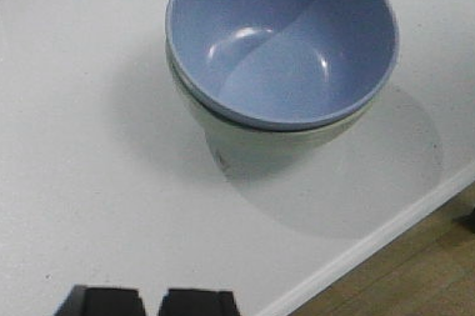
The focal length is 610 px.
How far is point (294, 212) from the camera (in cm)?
37.4
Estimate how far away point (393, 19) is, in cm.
35.9
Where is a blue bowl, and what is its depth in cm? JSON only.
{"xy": [281, 34], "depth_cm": 41.6}
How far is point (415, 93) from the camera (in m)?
0.41
